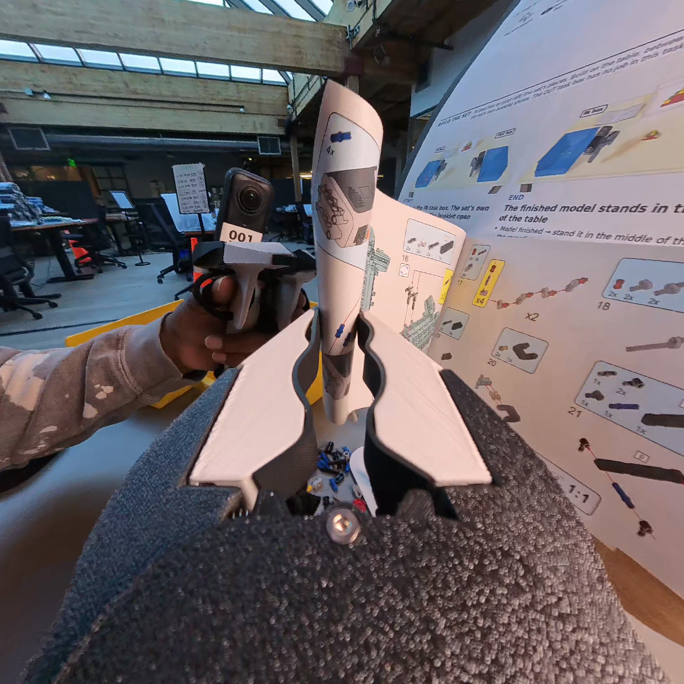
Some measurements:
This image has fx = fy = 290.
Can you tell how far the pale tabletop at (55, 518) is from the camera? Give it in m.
approximately 0.32m
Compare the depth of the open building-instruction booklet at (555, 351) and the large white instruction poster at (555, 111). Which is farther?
the large white instruction poster
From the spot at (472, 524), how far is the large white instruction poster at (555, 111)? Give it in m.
approximately 0.26m
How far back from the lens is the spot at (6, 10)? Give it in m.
approximately 3.37m
